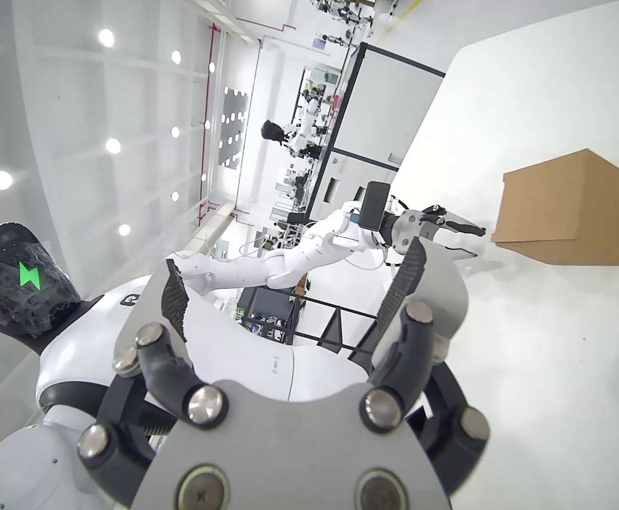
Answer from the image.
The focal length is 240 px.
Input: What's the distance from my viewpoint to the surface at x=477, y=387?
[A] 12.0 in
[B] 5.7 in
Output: [A] 12.0 in
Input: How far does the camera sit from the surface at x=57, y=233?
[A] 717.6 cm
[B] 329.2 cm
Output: [B] 329.2 cm
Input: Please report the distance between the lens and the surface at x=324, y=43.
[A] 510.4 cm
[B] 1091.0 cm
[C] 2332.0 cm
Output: [A] 510.4 cm
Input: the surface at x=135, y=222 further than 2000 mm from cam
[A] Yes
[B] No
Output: [A] Yes
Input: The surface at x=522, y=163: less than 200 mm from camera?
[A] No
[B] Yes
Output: [A] No
